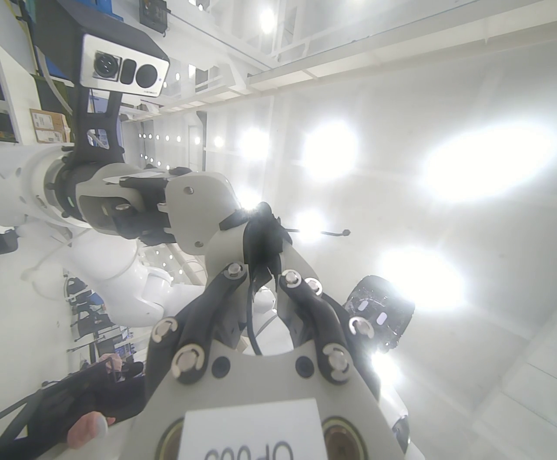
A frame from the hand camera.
Distance from point (306, 289) to point (306, 48) in m? -> about 5.88 meters
Seen from the camera, which is farther off, point (306, 289) or point (441, 176)? -> point (441, 176)
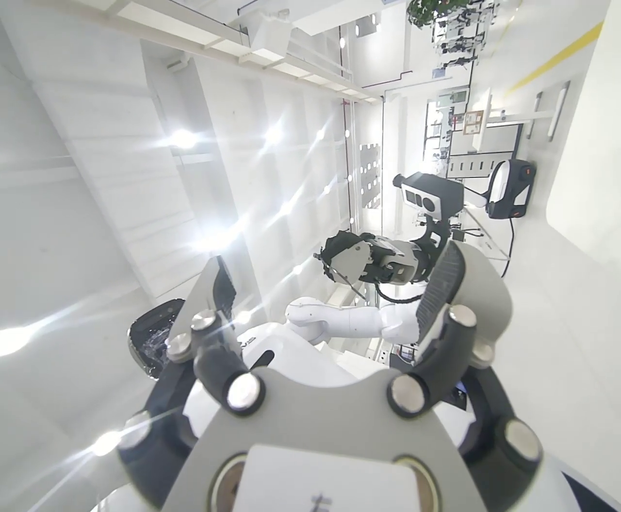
Distance from point (373, 219) to point (536, 208) in m? -> about 6.21 meters
Seen from the camera, which is farther off, point (373, 219) or point (529, 92)? -> point (373, 219)
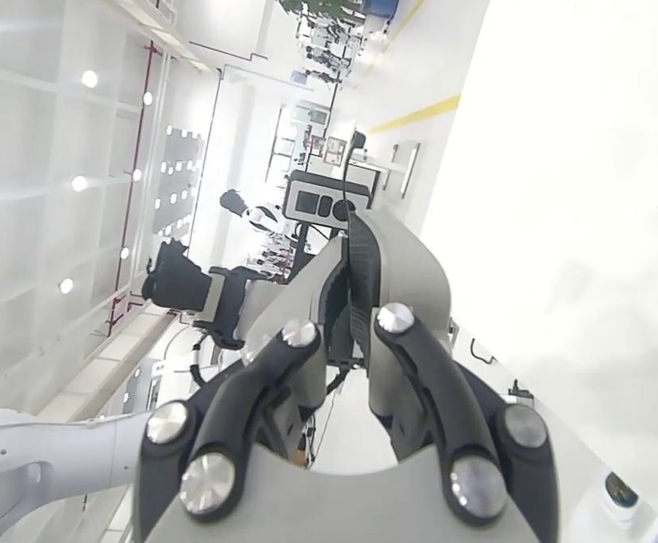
Distance from point (641, 210) to point (561, 399) in m? -> about 0.18 meters
Seen from the camera, which is farther off, point (641, 210) or point (293, 436)? -> point (641, 210)
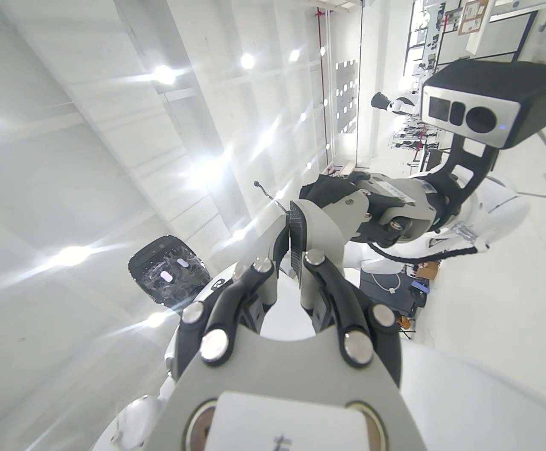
Distance from point (201, 151) to point (303, 47) in m? -> about 4.35 meters
Seen from the camera, which is farther off, point (303, 47) or point (201, 151)? -> point (303, 47)
